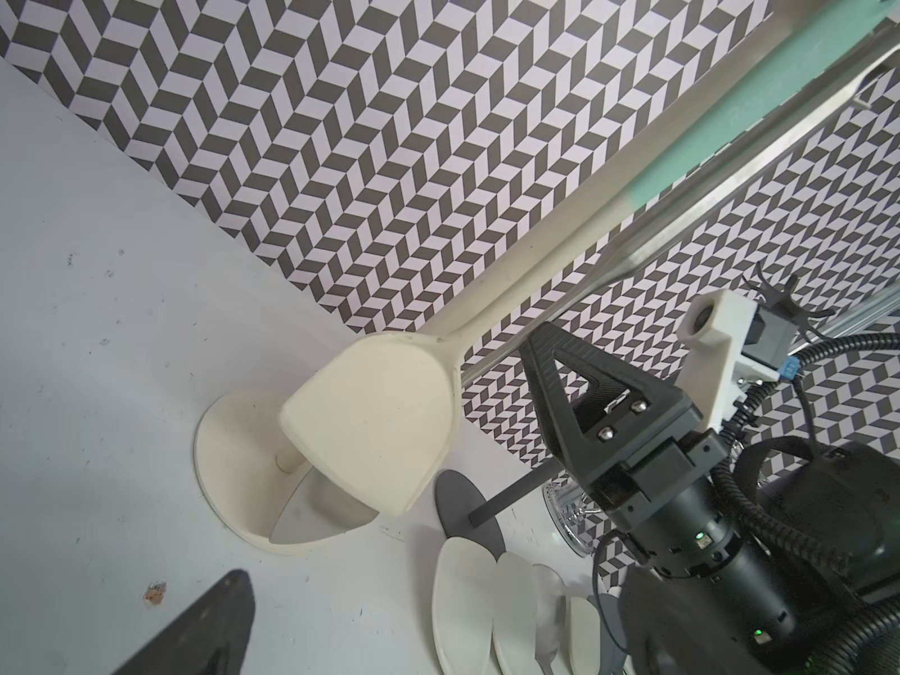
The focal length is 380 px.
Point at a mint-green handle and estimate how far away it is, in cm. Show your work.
Position in the image: (662, 172)
Edges: (743, 77), (771, 110)
Apparent size = √((771 - 743)² + (110 - 77)²) = 43 px
Physical size ≈ 1.8 cm
Distance from the camera = focal length × physical size / apparent size = 380 × 1.8 / 43 = 15.9 cm
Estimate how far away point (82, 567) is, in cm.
19.1
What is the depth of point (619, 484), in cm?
20.2
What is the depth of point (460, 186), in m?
0.471
